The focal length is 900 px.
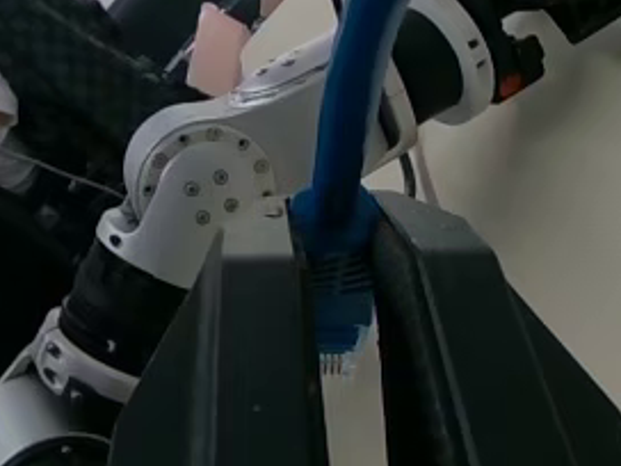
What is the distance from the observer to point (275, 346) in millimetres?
69

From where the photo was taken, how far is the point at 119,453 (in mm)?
66

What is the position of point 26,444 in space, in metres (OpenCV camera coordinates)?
(-0.111, 0.082, 0.351)

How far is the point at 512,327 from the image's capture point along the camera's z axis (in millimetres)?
73

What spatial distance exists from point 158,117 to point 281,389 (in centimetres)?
28.9

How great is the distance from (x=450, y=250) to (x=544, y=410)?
0.017 metres

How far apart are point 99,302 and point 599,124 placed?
21.2 cm

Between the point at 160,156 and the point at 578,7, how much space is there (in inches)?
7.30

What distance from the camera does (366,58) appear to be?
2.98 inches

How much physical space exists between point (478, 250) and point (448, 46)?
0.308 meters

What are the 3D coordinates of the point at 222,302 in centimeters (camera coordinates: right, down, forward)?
(-0.7, 0.6, 7.3)

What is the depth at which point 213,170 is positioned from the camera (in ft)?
1.093

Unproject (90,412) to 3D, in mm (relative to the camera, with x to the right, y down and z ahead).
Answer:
(-88, 71, 361)

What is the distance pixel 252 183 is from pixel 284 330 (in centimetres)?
26.8

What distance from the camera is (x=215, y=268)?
7.9 cm

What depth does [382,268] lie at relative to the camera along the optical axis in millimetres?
89

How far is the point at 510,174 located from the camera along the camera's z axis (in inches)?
15.61

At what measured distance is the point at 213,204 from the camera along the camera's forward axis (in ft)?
1.102
